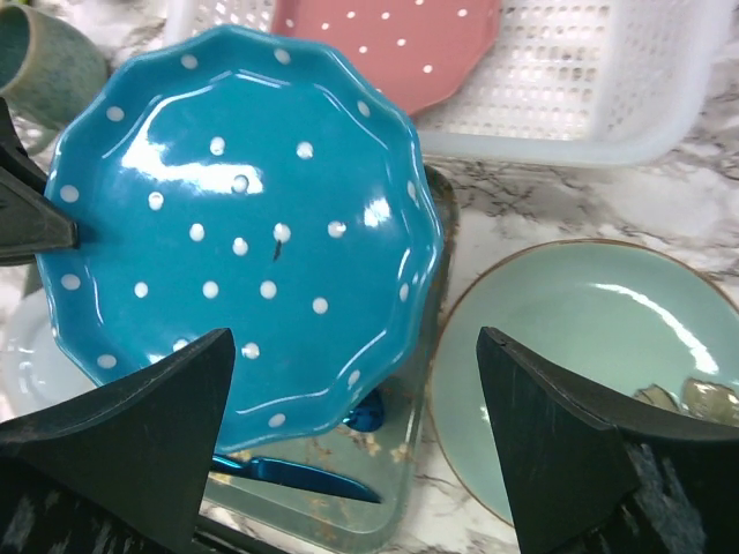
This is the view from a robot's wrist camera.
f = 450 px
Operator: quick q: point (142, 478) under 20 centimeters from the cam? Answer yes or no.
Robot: yes
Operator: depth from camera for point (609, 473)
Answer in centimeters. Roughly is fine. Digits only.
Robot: 7
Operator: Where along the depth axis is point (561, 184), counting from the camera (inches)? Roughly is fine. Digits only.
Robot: 13
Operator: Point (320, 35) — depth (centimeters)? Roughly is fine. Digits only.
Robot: 39
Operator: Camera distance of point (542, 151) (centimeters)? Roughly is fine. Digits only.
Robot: 24
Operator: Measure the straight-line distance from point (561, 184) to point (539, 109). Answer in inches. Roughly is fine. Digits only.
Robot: 2
